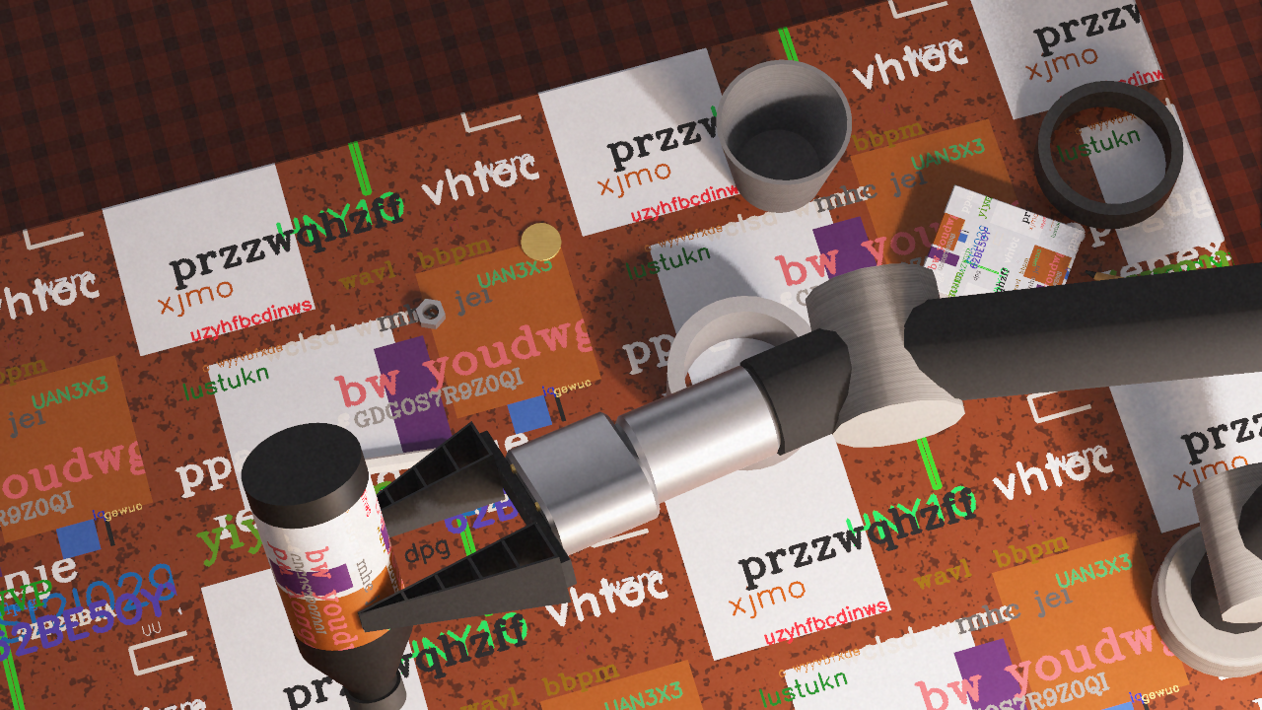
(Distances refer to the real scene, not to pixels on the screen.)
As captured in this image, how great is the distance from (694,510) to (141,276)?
375 mm

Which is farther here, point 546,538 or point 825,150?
point 825,150

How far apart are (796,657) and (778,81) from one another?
1.167 feet

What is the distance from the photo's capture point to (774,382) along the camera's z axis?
1736 mm

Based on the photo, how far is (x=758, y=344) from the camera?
84.08 inches

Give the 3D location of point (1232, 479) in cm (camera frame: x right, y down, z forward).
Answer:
(33.7, 7.0, 193.3)

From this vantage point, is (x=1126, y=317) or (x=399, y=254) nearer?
(x=1126, y=317)

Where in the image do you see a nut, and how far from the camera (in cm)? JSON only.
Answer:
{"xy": [427, 306], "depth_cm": 213.7}

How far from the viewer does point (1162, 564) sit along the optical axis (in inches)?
81.02

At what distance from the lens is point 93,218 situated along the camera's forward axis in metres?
2.16

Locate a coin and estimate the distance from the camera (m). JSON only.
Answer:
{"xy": [540, 242], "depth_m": 2.155}

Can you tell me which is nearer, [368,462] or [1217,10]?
[368,462]

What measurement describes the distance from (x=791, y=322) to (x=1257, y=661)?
0.34 m

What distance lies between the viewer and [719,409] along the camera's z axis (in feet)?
5.68

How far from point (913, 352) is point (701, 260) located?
433 mm

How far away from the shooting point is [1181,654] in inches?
80.98

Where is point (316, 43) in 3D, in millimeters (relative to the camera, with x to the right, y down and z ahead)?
(-269, -267, 2961)

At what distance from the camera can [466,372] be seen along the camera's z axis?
6.983 feet

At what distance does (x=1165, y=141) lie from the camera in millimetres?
2170
